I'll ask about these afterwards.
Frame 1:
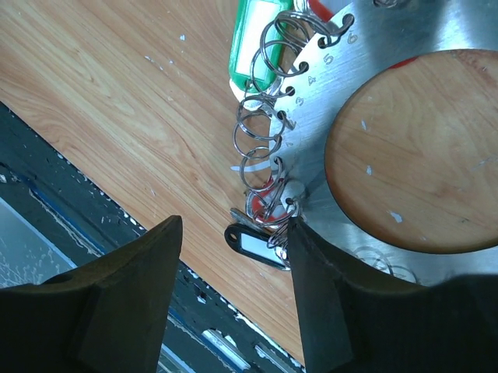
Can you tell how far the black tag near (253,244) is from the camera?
18.4 centimeters.
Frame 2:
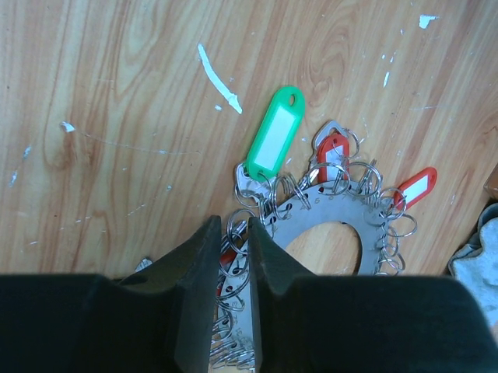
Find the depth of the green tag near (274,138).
14.9 centimeters.
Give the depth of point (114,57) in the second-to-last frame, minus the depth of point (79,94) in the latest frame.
6.3 centimeters.
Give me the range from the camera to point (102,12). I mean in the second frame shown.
10.3 centimeters.
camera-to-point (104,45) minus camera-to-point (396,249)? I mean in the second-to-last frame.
2.4 centimeters.
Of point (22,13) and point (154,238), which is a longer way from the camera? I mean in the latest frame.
Point (154,238).
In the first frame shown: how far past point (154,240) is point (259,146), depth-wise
4.7 centimeters.
